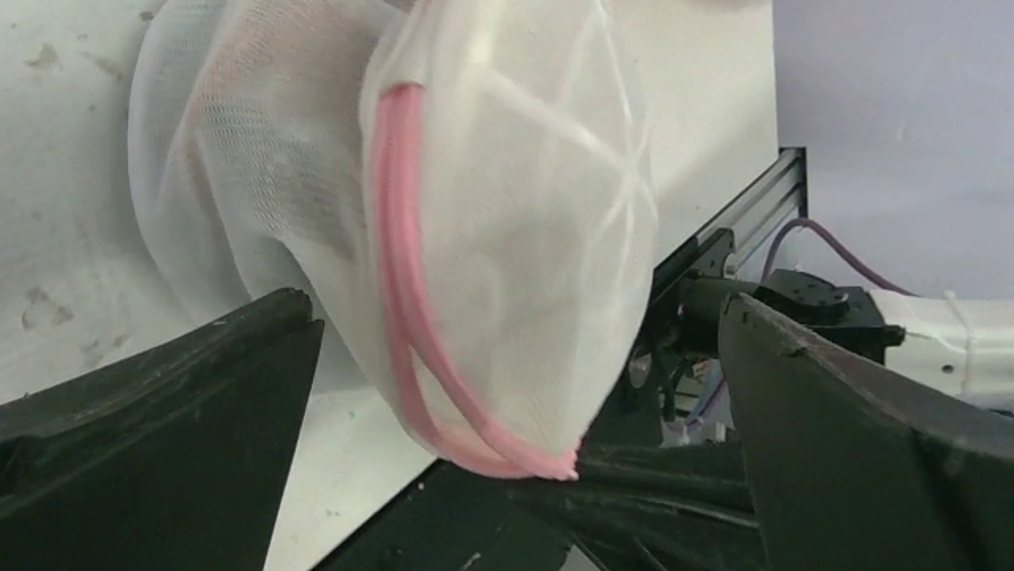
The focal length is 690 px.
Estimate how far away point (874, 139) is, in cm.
69.4
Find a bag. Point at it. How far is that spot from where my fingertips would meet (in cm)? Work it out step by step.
Where the fingertips would meet: at (513, 304), depth ≈ 14.9 cm
Bag: at (389, 132), depth ≈ 13.7 cm
Ahead = object depth - fingertip depth = 13.7 - 14.9 = -1.2 cm
Right of the fingertips ≈ -2.4 cm
Down from the fingertips ≈ -3.6 cm
Total distance = √(ahead² + right² + down²) = √((-1.2)² + (-2.4)² + (-3.6)²) = 4.5 cm
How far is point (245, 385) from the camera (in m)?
0.114
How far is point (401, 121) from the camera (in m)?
0.137
